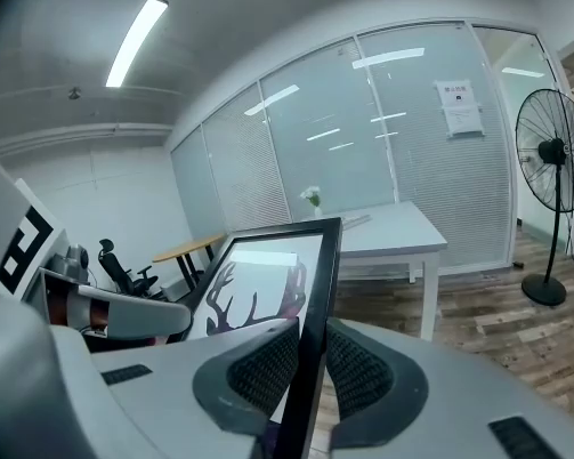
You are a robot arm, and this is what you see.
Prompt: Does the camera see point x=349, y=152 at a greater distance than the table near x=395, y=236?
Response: yep

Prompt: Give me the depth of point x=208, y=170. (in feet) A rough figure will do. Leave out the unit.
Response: 8

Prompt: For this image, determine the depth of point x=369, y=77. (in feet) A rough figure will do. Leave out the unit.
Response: 4

